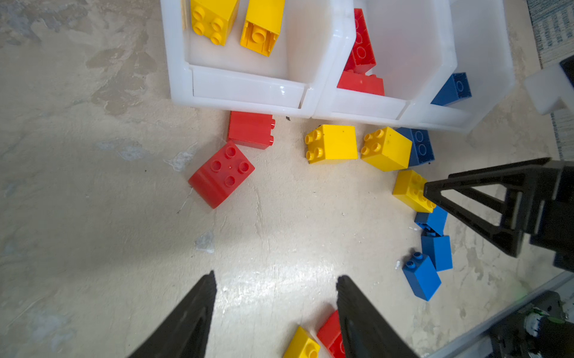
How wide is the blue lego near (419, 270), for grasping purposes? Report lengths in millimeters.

35 mm

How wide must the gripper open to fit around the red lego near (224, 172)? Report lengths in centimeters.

3.0 cm

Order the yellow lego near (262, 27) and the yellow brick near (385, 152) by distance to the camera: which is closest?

The yellow lego

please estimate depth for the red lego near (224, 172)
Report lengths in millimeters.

166 mm

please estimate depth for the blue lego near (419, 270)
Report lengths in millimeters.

231 mm

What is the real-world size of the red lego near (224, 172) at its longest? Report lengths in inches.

1.9 in

